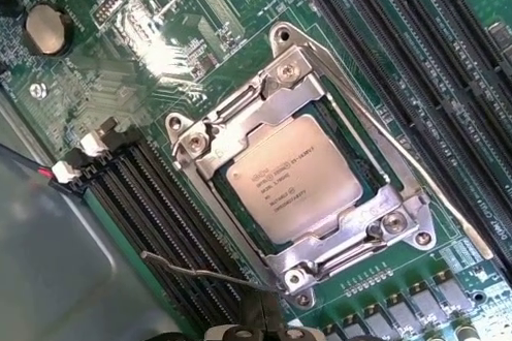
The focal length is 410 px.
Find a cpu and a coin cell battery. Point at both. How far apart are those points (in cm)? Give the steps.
Cpu: pixel (285, 182), depth ≈ 15.9 cm
Coin cell battery: pixel (48, 27), depth ≈ 17.3 cm
Difference in the image plane ≈ 12.0 cm
Depth difference = 17.3 − 15.9 = 1.4 cm
Distance = √(difference in the image plane² + depth difference²) = √(12.0² + 1.4²) = 12.1 cm
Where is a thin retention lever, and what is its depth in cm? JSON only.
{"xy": [197, 272], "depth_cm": 18.8}
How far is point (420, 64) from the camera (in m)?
0.139
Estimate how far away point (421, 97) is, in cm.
14.2
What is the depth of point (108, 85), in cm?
17.8
